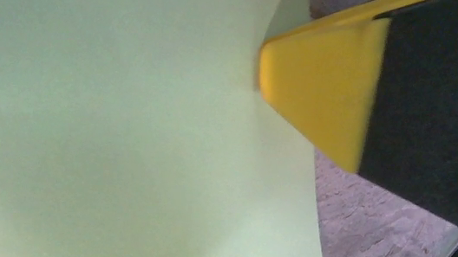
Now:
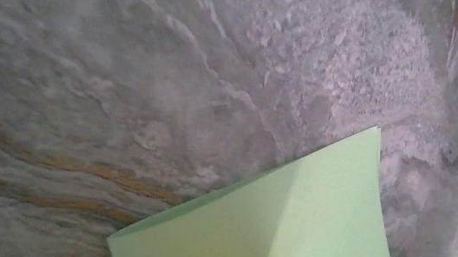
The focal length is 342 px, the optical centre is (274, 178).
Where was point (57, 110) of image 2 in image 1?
out of view
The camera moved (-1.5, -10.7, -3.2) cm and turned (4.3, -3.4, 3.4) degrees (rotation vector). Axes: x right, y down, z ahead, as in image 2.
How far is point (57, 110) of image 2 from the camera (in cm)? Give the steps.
Same point in image 1: out of view, so can't triangulate
Estimated depth ≈ 5.5 cm
